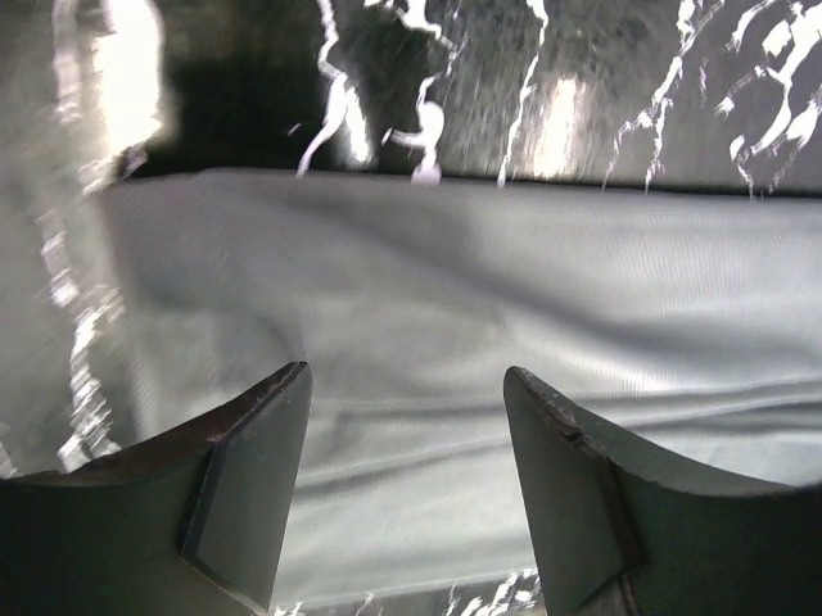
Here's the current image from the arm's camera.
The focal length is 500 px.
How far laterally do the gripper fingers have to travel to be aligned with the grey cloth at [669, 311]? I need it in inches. 3.9 to the right
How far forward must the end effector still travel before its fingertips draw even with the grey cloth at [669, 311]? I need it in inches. 1.6
